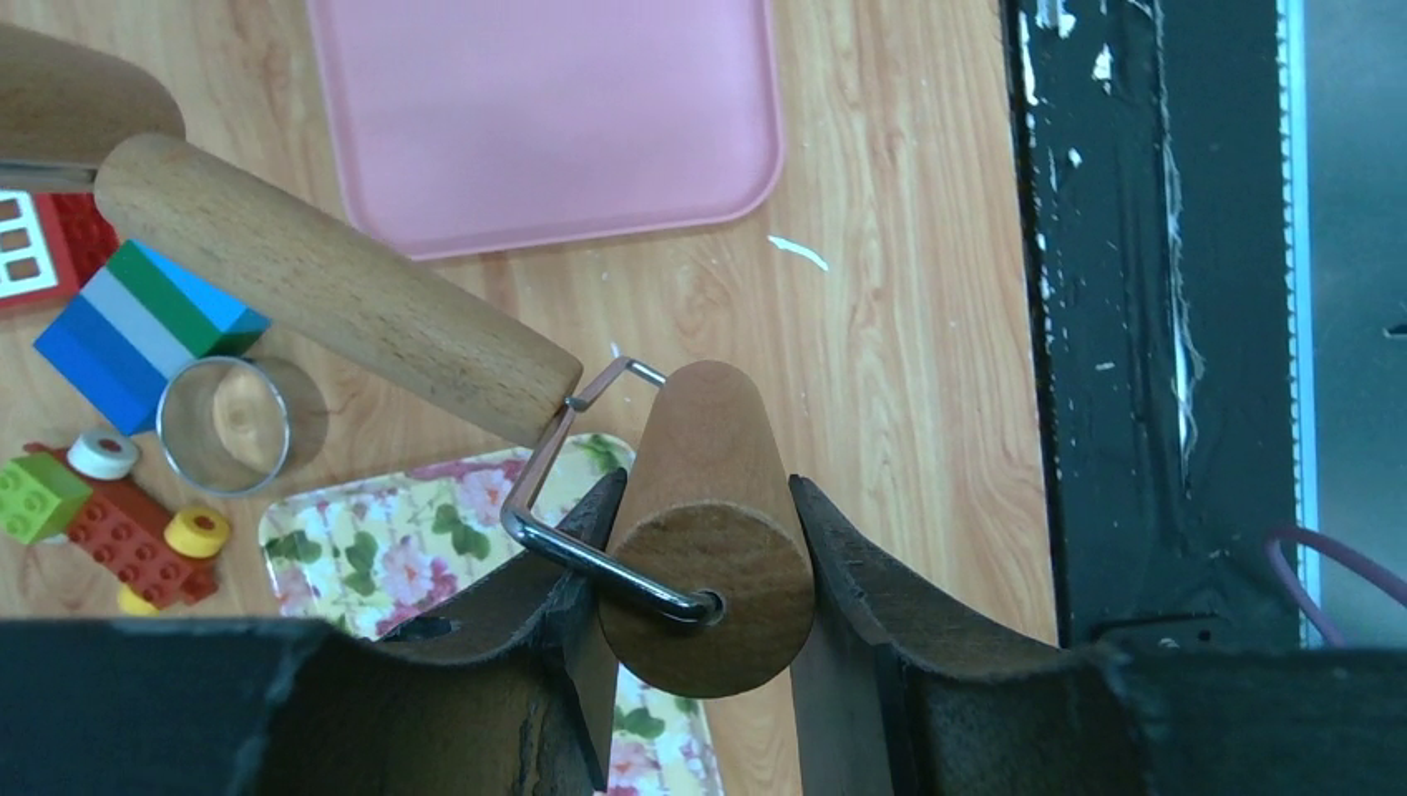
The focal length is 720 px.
> Compared with the right side of the image, does the left side show more or less of the wooden handle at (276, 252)?
More.
> Turn this picture through a full turn: is the floral tray at (379, 546) then on the right or left of it?
Left.
> Is the claim 'the wooden handle is not on the right side of the photo' correct?
Yes.
